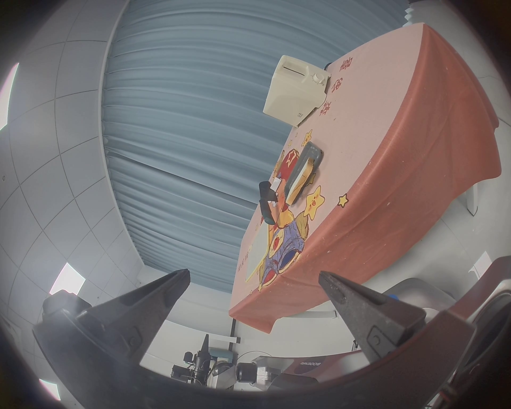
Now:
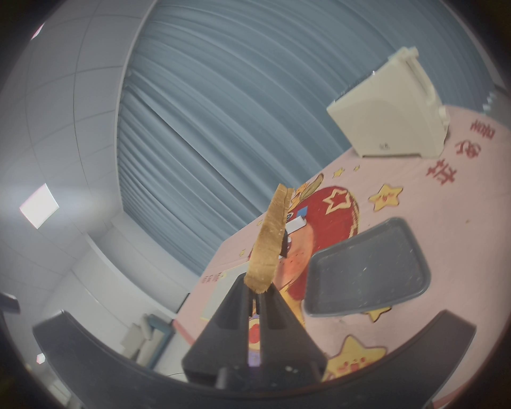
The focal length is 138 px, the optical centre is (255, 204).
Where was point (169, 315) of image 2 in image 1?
[226, 340]
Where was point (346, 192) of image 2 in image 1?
[294, 150]
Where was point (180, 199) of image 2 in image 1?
[193, 227]
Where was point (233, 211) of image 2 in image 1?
[241, 216]
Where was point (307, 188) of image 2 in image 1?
[278, 163]
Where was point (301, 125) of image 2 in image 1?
[261, 125]
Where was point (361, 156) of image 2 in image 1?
[297, 126]
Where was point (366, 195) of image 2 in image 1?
[300, 144]
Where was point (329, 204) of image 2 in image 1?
[288, 161]
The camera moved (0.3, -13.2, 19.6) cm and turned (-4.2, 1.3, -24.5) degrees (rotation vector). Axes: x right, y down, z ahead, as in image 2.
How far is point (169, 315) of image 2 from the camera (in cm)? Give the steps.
In image 1: (226, 340)
Lens distortion: too large to triangulate
Depth by eye ≈ 212.3 cm
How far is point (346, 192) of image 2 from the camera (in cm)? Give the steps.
In image 1: (294, 150)
Lens distortion: too large to triangulate
Depth by eye ≈ 27.8 cm
